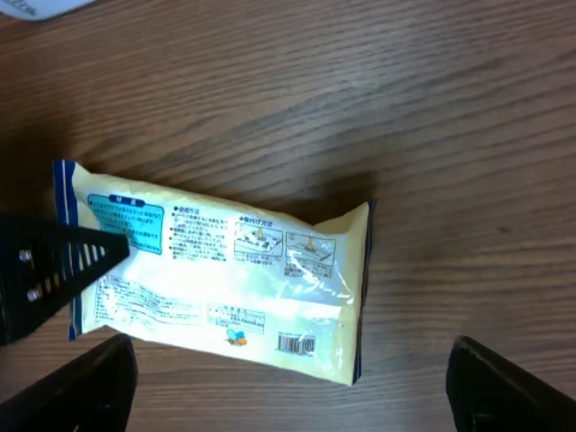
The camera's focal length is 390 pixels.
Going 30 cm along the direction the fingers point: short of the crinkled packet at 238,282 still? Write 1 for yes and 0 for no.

0

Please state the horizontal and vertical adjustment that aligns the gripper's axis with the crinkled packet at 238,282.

Left by 3.4 cm, down by 7.5 cm

